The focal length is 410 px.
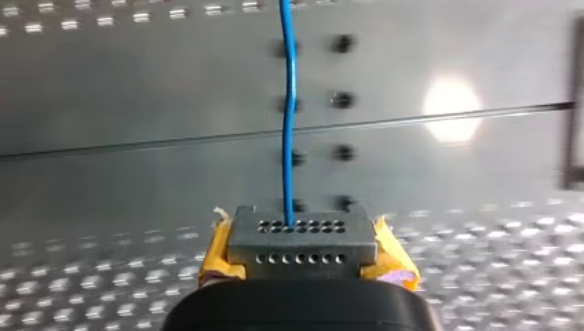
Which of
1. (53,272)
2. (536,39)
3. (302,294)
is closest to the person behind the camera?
(302,294)

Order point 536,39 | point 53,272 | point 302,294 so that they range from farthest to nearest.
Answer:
point 53,272 → point 536,39 → point 302,294

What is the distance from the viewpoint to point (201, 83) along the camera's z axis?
0.233 meters

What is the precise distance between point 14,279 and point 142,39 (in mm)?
166

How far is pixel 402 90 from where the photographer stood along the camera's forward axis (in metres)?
0.233

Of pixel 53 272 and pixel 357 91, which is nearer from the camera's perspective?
pixel 357 91

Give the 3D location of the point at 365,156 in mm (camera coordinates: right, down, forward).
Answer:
(42, -12, 240)

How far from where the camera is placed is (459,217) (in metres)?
0.247

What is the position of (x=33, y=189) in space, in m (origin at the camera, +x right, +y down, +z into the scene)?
(-0.153, 0.007, 0.244)

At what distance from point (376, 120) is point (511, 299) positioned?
14.0 cm

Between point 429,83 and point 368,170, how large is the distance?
2.31 inches

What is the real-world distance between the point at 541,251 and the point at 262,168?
17.5 cm

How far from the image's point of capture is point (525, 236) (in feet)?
0.816

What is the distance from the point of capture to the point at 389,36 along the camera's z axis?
0.228 meters

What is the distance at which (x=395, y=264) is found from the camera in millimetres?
114

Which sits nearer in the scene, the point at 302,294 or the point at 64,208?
the point at 302,294

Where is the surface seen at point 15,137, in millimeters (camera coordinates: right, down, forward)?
(-160, -23, 239)

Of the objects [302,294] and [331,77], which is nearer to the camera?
[302,294]

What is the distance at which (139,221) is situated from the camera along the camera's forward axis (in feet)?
0.812

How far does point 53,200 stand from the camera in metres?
0.245

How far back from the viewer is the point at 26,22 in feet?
0.747

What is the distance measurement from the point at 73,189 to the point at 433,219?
0.213 metres

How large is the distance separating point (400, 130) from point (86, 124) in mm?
179
